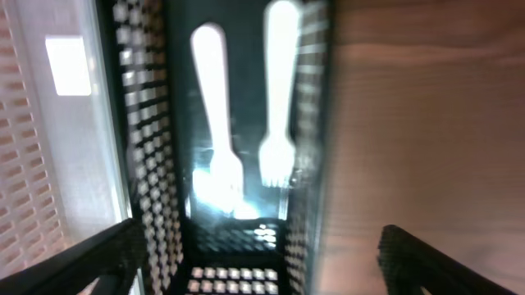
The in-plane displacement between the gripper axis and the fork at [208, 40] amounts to four centimetres left and six centimetres up.
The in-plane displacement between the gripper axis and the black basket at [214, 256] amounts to five centimetres left and fifteen centimetres down.
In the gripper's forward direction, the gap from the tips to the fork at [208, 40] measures fifteen centimetres.
